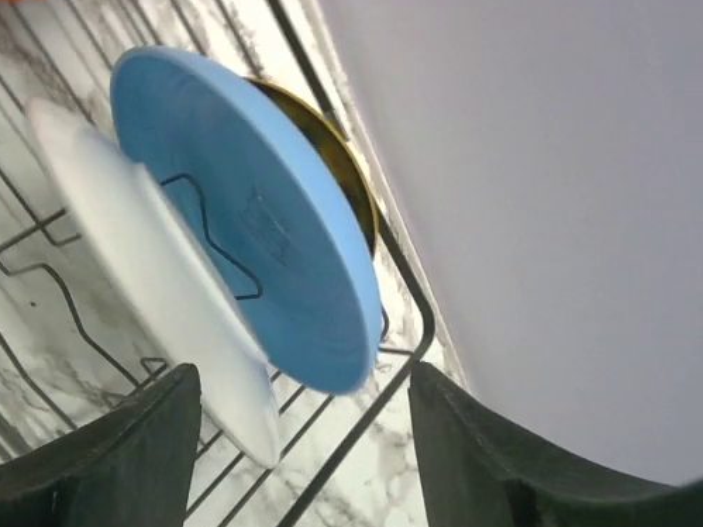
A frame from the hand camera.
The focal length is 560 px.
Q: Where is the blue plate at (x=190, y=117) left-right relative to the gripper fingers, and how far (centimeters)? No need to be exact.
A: Maybe 5 centimeters to the left.
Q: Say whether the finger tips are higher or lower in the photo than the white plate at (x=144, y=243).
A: In the photo, the finger tips appear lower than the white plate at (x=144, y=243).
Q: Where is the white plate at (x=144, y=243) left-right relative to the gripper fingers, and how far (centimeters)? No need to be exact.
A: Maybe 6 centimeters to the left.
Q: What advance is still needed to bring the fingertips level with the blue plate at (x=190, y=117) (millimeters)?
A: About 145 millimeters, forward only.
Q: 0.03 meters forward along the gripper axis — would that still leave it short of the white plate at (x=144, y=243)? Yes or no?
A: yes
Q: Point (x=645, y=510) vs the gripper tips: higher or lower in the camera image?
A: In the camera image, point (x=645, y=510) appears lower than the gripper tips.
